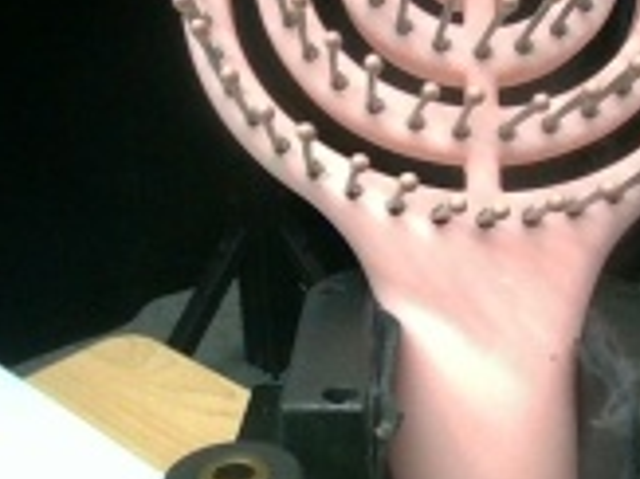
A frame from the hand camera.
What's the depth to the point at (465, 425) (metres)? 0.085 metres.
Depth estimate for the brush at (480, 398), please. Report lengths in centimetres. 8.4 centimetres.
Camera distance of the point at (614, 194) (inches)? 3.1 inches.
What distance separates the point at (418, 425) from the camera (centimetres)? 8.6 centimetres.
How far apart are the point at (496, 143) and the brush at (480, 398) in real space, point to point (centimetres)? 2.5 centimetres.
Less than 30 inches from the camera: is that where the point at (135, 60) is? Nope.
